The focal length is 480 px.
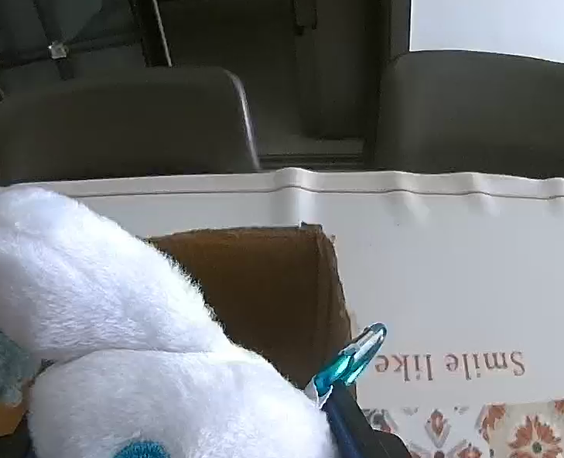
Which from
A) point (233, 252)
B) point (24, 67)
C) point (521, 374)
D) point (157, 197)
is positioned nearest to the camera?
point (233, 252)

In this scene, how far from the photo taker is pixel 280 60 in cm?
235.2

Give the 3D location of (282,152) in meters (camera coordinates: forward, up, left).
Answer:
(1.807, 0.292, -0.005)

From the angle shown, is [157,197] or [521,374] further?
[157,197]

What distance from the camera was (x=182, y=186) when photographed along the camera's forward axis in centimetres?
57.1

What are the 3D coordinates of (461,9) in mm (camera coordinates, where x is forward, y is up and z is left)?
(1175, 610, -525)

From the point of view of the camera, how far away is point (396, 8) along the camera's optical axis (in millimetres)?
1184

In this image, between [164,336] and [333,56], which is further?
[333,56]

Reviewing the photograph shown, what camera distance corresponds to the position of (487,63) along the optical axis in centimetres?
56.5

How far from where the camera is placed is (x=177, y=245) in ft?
0.990

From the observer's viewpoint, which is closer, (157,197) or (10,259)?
(10,259)

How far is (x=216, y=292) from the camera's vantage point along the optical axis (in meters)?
0.335

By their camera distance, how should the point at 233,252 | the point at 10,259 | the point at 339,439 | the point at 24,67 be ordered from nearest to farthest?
the point at 10,259 < the point at 339,439 < the point at 233,252 < the point at 24,67

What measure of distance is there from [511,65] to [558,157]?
0.455 ft

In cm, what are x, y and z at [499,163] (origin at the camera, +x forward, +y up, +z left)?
(59.0, 9.0, -29.4)

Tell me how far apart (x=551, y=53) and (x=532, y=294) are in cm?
116.6

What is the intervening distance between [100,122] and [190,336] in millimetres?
544

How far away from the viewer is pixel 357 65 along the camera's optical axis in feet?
5.156

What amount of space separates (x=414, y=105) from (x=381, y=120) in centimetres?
4.8

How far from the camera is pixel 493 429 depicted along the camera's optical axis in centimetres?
34.5

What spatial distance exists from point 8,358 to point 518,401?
387 mm

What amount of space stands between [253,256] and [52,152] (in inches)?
16.17

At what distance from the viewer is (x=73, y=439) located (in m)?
0.068
